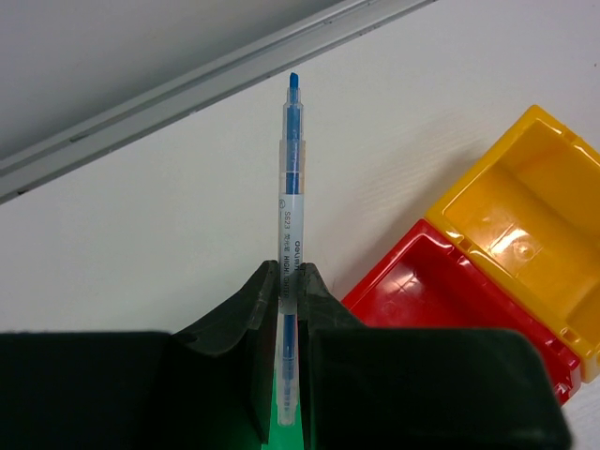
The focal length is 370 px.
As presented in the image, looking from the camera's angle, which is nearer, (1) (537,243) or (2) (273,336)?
(2) (273,336)

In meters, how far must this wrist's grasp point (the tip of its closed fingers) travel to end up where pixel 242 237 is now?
0.21

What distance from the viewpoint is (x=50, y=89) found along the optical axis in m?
0.37

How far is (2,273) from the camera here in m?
0.37

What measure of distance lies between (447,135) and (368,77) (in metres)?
0.10

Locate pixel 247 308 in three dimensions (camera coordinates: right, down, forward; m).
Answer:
(-0.014, 0.021, 0.095)

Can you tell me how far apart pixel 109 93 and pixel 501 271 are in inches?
16.69

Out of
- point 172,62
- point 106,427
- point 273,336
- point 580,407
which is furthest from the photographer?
point 172,62

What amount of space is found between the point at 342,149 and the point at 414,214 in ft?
0.30

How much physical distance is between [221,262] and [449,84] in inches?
10.97

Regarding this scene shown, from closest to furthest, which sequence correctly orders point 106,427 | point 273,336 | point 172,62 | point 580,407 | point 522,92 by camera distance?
1. point 106,427
2. point 273,336
3. point 580,407
4. point 522,92
5. point 172,62

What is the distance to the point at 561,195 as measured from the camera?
0.30 meters

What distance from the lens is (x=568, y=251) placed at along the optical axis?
0.32 m

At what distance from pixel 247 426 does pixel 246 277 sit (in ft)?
0.91

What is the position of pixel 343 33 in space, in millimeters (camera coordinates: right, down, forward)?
(43, -204, 378)

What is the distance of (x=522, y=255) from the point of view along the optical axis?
12.70 inches

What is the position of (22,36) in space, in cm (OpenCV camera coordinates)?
(-24.0, -16.6, 31.1)

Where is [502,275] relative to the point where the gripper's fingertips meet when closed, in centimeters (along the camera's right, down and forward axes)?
(14.3, 1.5, 10.0)

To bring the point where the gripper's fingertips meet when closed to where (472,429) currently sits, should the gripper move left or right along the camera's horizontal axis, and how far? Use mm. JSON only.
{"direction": "right", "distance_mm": 20}

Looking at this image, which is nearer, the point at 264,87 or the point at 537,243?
the point at 537,243

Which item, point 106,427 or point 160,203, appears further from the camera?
point 160,203

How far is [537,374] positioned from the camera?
3.2 centimetres

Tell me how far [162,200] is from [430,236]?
0.842 ft

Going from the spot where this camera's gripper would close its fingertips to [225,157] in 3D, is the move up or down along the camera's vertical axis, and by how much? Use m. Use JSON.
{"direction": "up", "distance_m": 0.088}

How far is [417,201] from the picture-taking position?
34.0cm

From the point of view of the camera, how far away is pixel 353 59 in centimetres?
36.4

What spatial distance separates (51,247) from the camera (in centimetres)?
37.2
